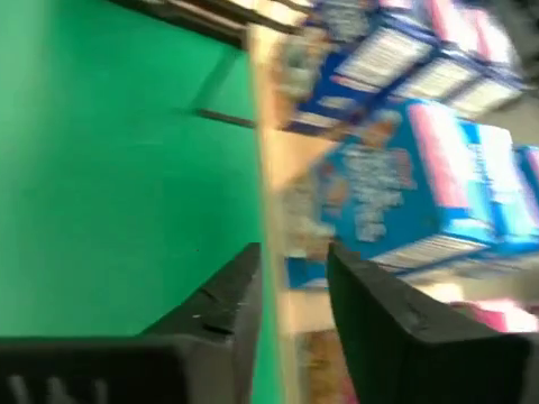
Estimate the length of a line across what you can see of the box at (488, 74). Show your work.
True size ≈ 7.3 cm
Edge pixels: (478, 116), (500, 24)
Size in pixels = √((500 − 478)² + (116 − 24)²) = 95 px
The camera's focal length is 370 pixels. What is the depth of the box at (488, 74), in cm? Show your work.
Distance = focal length × true size / size in pixels = 370 × 7.3 / 95 = 28.4 cm
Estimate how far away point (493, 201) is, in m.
0.181
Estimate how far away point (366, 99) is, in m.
0.270
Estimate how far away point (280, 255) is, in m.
0.250
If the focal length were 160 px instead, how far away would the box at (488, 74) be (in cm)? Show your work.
Distance = focal length × true size / size in pixels = 160 × 7.3 / 95 = 12.3 cm
